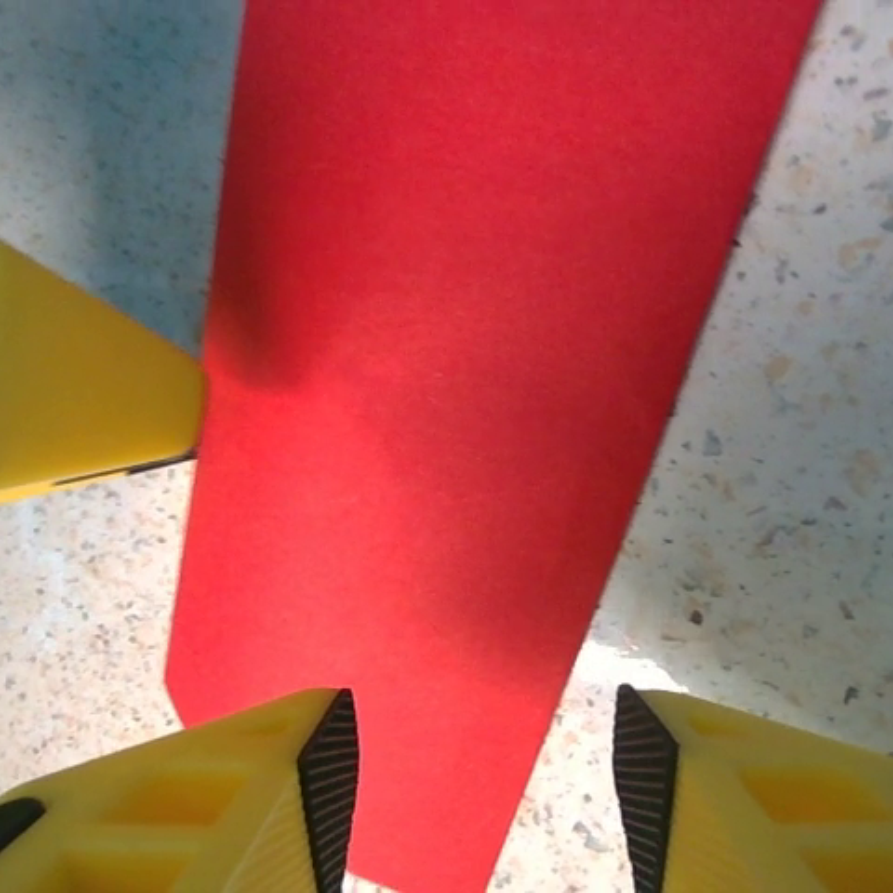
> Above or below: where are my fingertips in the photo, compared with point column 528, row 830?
Above.
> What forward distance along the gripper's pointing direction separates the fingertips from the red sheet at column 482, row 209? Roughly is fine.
58 mm.
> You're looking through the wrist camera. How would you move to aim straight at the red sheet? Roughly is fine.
Left 0 mm; up 55 mm.
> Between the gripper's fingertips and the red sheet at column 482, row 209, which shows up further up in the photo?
The red sheet at column 482, row 209.
